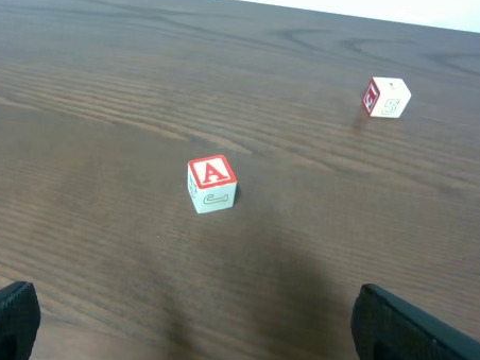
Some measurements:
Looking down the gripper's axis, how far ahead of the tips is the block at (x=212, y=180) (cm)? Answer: approx. 15.6 centimeters
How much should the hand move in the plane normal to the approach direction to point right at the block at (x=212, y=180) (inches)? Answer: 0.6 inches right, then 1.5 inches down
